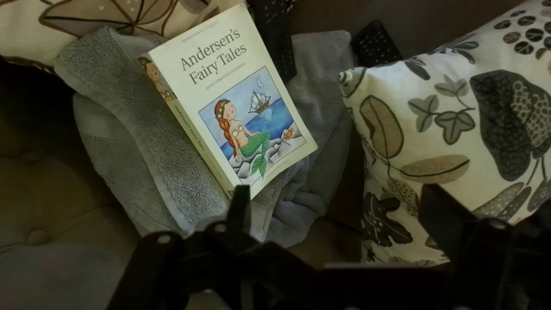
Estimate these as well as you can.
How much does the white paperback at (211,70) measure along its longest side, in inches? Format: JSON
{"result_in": 7.6}
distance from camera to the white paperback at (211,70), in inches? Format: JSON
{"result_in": 13.2}
